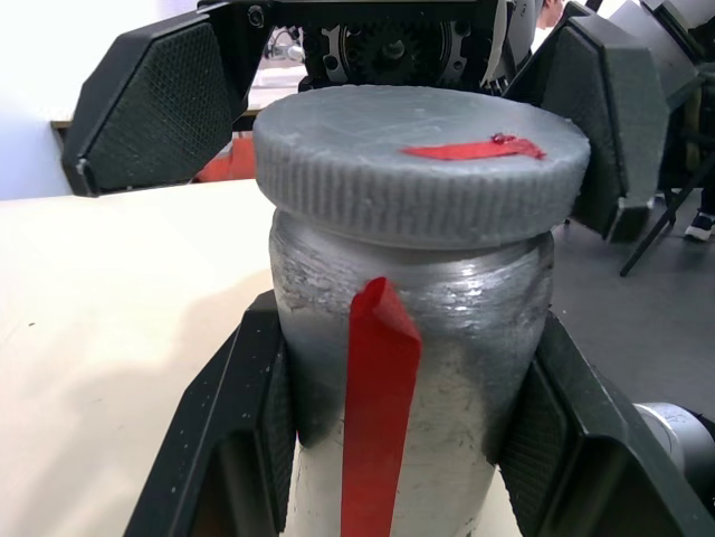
### Which is closest to the camera between pixel [379, 387] and pixel [79, 435]? Reply in plain English.
The nearer one is pixel [379, 387].

### What depth would a depth sensor at the camera report for pixel [196, 44]? Reply in plain English.
Pixel [196, 44] sits about 0.080 m away.

### How far would I have to move to get from pixel [141, 66] to pixel [174, 86] in a straight line? Reply in plain English.
~0.008 m

### Compared with pixel [31, 483], is pixel [174, 86] farther from the camera? (yes/no)
no

### Report the depth value at pixel [141, 66]. Reply in plain English.
Maybe 0.068 m.

### Work out how far pixel [312, 464] is from the camera's viewpoint. Reply in plain English.
About 0.079 m.

